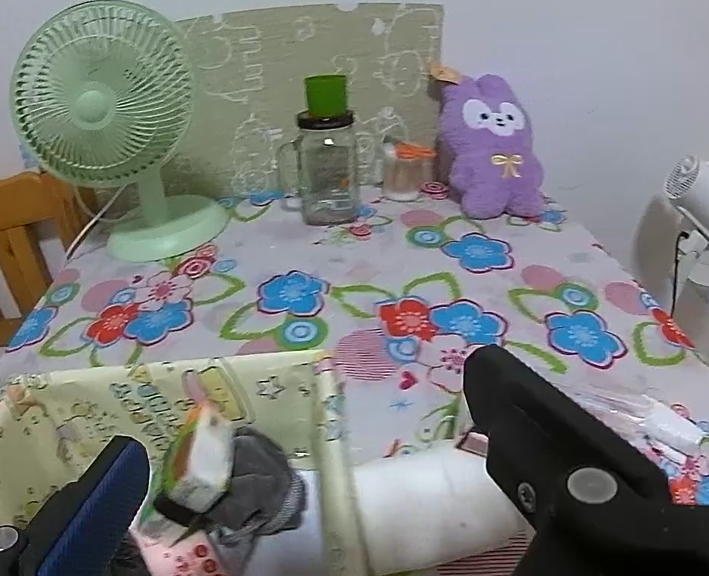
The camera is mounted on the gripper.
- How far does the camera sit from pixel <494, 27>? Report lengths in mm. Return JSON.
- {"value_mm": 603}
- Compute the depth of pixel <307, 209> in camera coordinates. Report lengths in mm. Return JSON.
- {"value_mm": 584}
- From the viewpoint of this shot, is pixel <304, 23> under 300 mm away? Return JSON.
- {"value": false}
- Say whether pixel <317, 323> is located less than 200 mm from the camera that shot this. Return JSON.
- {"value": false}
